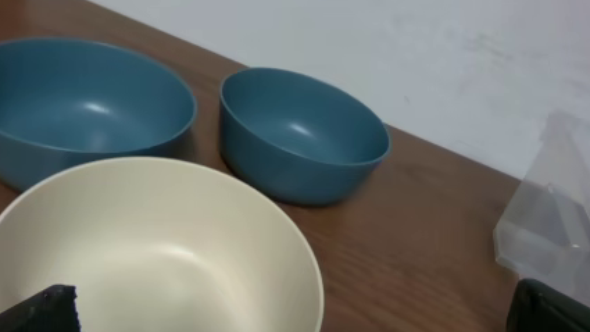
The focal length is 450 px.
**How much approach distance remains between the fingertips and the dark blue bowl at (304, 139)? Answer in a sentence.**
The axial distance from the jaws to the dark blue bowl at (304, 139) is 14.8 inches.

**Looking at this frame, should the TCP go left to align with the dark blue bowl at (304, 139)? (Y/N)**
N

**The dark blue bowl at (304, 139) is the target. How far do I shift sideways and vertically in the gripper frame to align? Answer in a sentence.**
To line the gripper up with the dark blue bowl at (304, 139) in its own frame, it should move 0.8 inches right and 5.4 inches down.

